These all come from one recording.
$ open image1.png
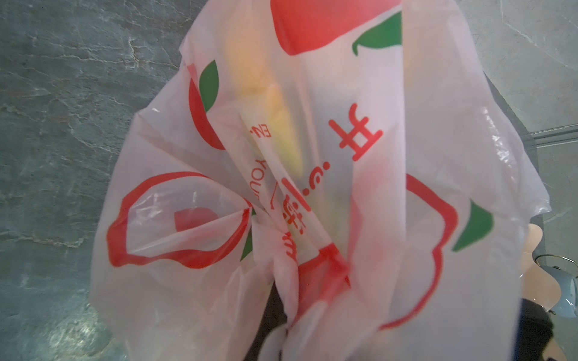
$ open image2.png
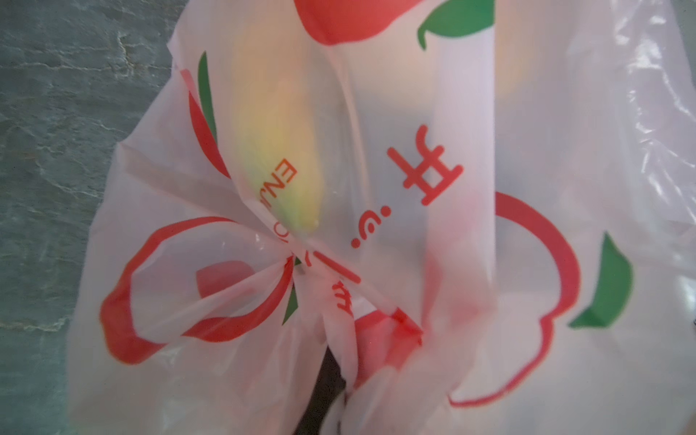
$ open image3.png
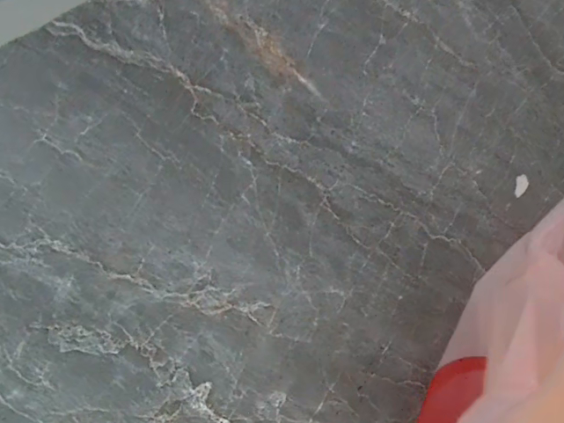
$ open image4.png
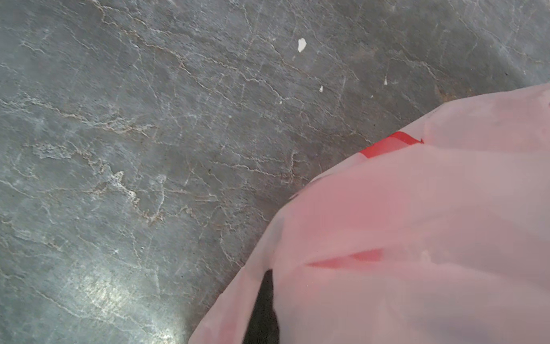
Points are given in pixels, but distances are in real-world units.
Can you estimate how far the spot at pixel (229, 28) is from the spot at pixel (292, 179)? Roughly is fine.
The segment joining the spot at pixel (292, 179) and the spot at pixel (229, 28) has a length of 109 millimetres.
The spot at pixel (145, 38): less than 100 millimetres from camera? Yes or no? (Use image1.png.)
no
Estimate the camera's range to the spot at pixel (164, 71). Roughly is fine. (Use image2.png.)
The spot at pixel (164, 71) appears at a camera distance of 132 millimetres.
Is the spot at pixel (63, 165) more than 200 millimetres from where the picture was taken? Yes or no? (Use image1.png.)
no
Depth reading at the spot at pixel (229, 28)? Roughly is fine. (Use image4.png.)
Measured from the camera, the spot at pixel (229, 28) is 181 millimetres away.
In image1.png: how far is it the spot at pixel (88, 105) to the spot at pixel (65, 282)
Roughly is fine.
The spot at pixel (65, 282) lies at a distance from the spot at pixel (88, 105) of about 101 millimetres.
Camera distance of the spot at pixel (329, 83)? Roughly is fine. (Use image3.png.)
The distance between the camera and the spot at pixel (329, 83) comes out to 252 millimetres.
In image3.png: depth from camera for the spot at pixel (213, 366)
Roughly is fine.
Relative to the camera, the spot at pixel (213, 366) sits at a depth of 228 millimetres.
